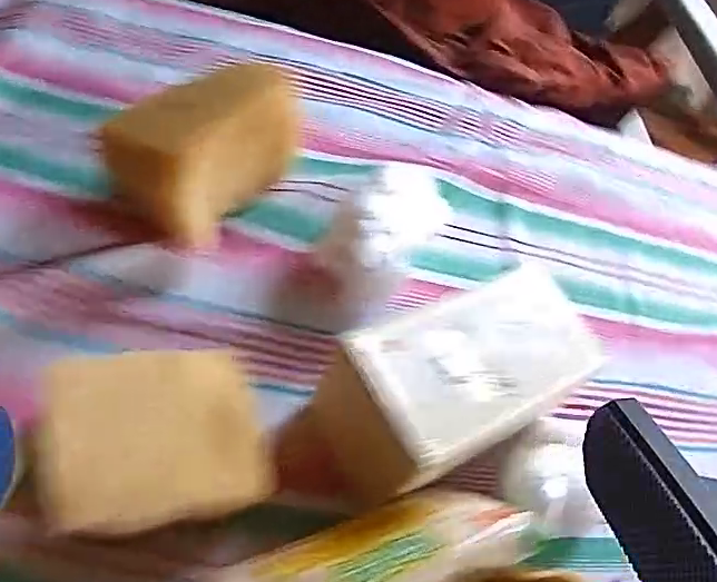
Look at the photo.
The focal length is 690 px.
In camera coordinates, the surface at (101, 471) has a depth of 17.9 centimetres.
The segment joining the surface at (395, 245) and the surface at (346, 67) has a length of 16.4 centimetres.
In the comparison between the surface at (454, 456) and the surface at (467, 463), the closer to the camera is the surface at (454, 456).
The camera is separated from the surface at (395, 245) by 26.9 centimetres.
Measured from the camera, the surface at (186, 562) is 20.3 centimetres away.
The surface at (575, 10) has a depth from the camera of 87.1 centimetres.
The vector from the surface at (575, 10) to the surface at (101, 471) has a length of 90.3 centimetres.
